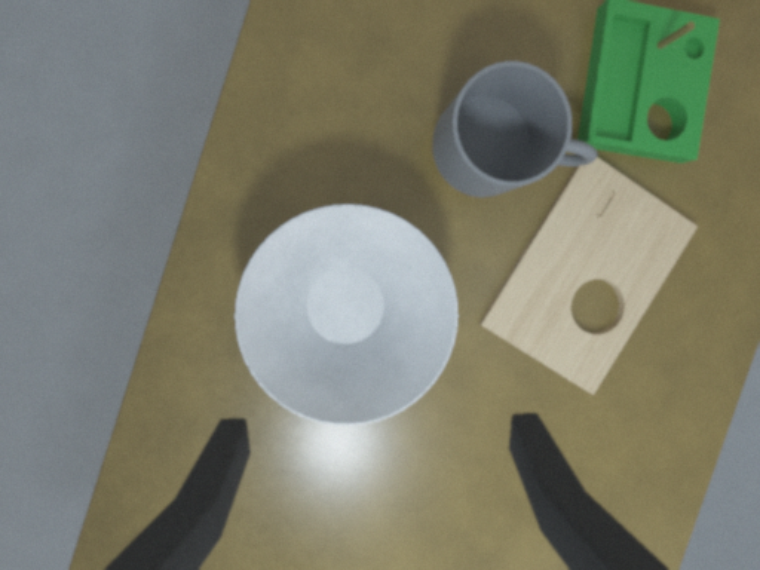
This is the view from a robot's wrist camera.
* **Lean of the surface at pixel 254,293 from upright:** 29 degrees
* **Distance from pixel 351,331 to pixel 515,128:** 23.1 centimetres
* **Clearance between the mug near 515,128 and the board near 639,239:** 1.8 centimetres
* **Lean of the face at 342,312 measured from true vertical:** 90 degrees
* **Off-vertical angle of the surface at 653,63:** 90 degrees
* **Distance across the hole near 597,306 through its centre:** 5.1 centimetres
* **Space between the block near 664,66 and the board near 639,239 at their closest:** 0.5 centimetres
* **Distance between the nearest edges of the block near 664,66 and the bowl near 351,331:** 18.3 centimetres
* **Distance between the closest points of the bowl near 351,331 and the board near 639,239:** 7.1 centimetres
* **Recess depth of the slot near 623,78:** 0.9 centimetres
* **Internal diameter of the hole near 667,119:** 3.8 centimetres
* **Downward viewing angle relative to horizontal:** 84 degrees
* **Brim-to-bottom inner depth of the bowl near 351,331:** 8.0 centimetres
